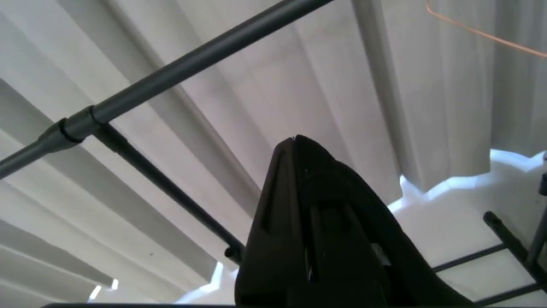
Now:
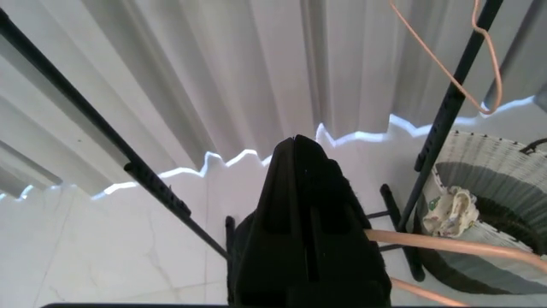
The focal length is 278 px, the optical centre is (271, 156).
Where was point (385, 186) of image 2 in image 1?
[489, 214]
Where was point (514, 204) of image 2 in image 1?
out of view
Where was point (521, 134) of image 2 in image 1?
out of view
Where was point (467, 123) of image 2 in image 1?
out of view
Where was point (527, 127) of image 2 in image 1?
out of view
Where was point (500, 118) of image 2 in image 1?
out of view
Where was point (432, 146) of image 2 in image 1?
out of view
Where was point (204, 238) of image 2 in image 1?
out of view
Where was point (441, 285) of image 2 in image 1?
out of view
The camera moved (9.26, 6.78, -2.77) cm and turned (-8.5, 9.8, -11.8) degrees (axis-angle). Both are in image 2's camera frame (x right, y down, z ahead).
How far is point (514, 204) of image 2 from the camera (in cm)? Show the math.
Same point in image 1: out of view, so can't triangulate
Depth by eye: about 93.3 cm
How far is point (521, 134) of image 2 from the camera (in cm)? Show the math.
Same point in image 1: out of view, so can't triangulate
Depth by eye: about 129.2 cm
